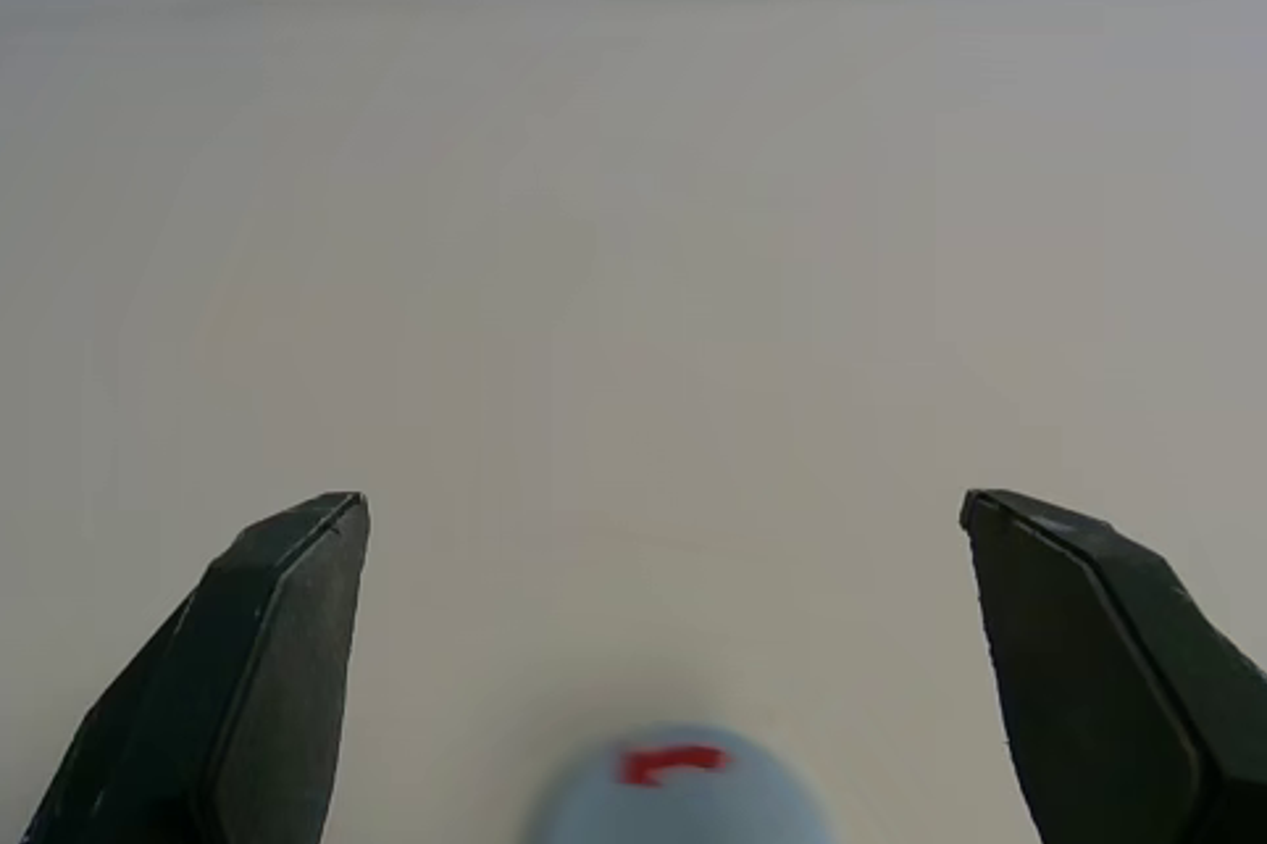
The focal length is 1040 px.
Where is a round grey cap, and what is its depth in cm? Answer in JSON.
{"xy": [682, 829], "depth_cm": 17.0}
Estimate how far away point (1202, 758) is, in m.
0.076
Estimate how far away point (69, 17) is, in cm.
42.7
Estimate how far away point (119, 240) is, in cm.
30.8
